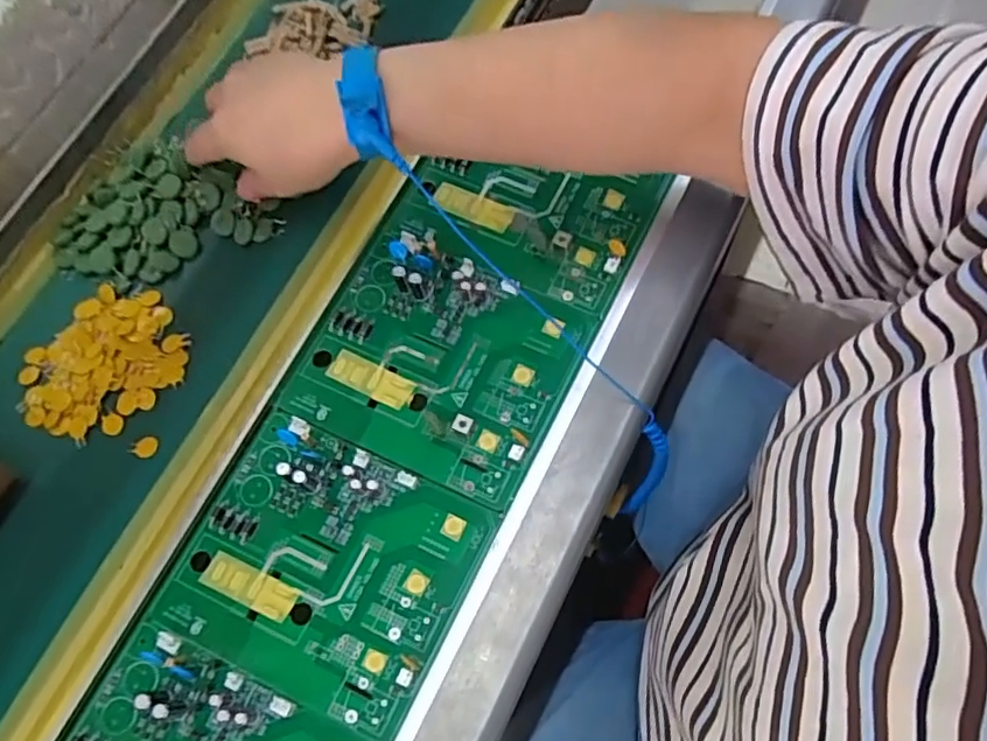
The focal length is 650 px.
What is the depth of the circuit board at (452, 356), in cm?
40.7
